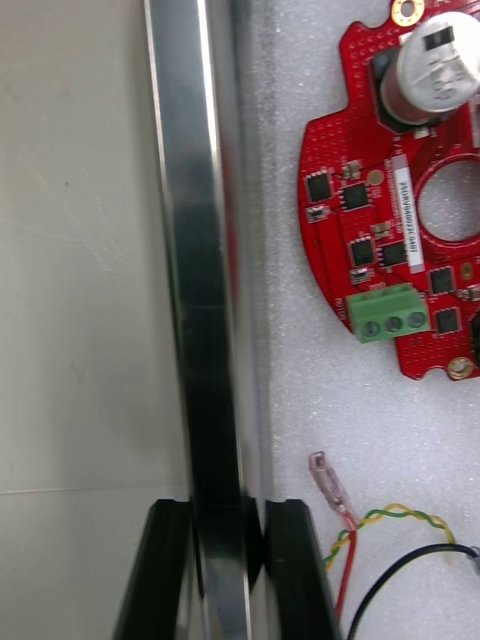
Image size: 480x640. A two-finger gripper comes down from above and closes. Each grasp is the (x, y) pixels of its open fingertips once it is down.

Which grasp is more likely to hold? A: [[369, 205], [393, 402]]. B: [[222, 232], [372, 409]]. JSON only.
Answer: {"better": "A", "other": "slips"}

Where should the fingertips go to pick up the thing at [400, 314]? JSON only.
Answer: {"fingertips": [[370, 248], [391, 367]]}

